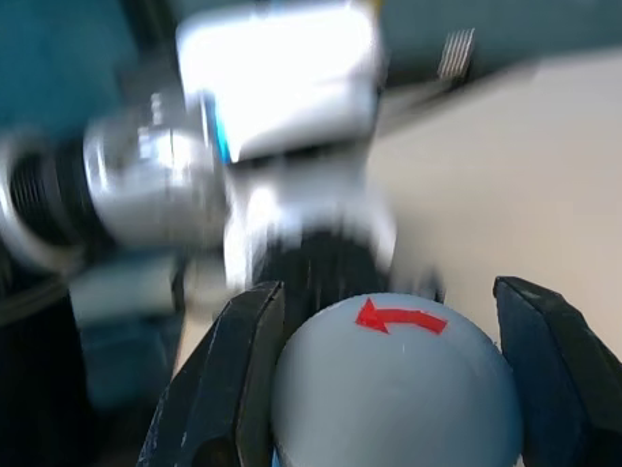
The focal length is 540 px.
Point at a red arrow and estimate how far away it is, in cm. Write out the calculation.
Pixel: (372, 317)
Opposite edges: (359, 311), (441, 331)
Apparent size = √((441 − 359)² + (331 − 311)²) = 84 px
True size ≈ 1.9 cm
Depth = focal length × true size / apparent size = 540 × 1.9 / 84 = 12.2 cm
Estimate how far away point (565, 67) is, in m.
0.649
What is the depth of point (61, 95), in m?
1.246
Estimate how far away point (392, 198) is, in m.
0.472
